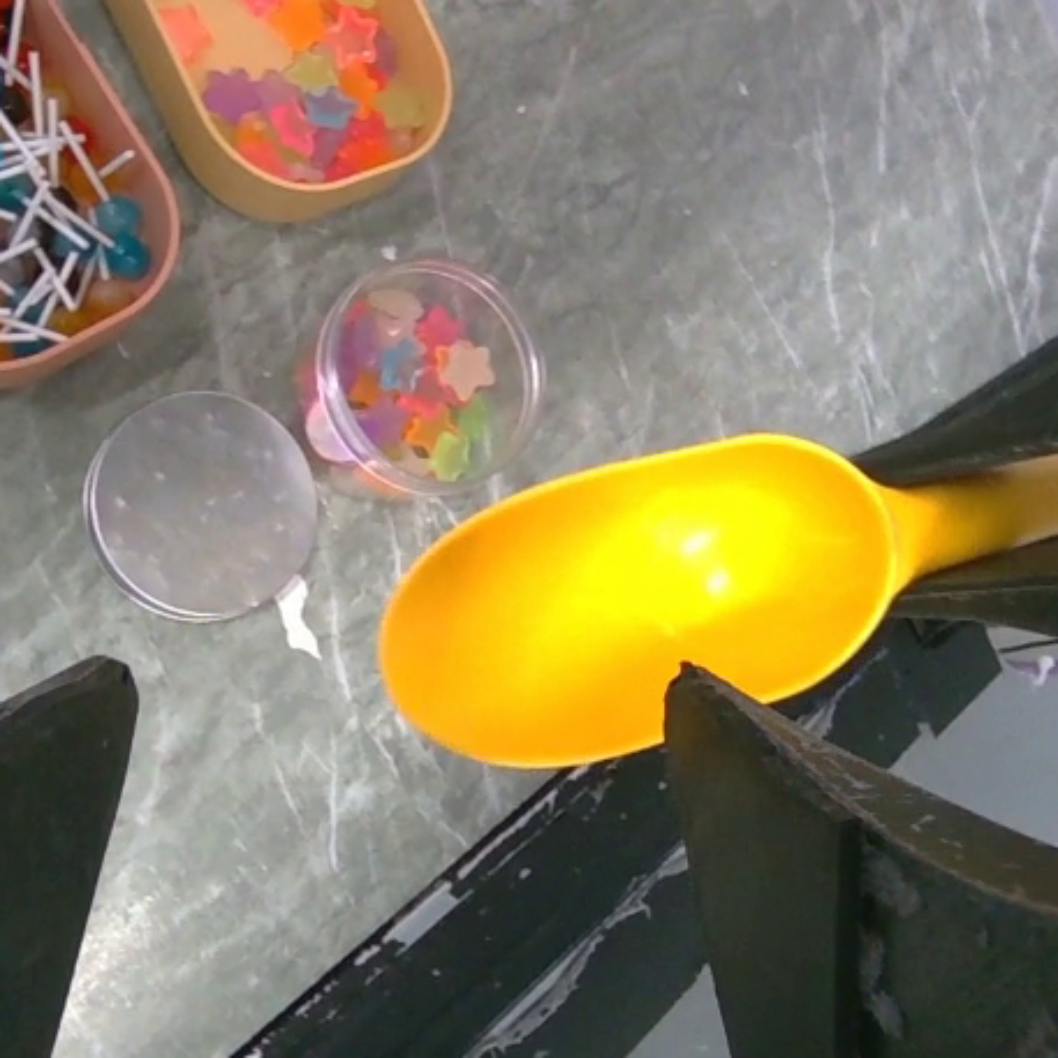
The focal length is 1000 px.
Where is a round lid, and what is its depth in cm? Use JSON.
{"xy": [202, 503], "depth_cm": 36.1}
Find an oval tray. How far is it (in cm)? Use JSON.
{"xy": [163, 221], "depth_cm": 33.5}
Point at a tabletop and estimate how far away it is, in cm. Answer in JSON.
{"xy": [753, 207], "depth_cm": 49.8}
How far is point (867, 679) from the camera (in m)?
0.51
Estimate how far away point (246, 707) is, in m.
0.38
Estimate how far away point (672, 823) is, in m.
0.45
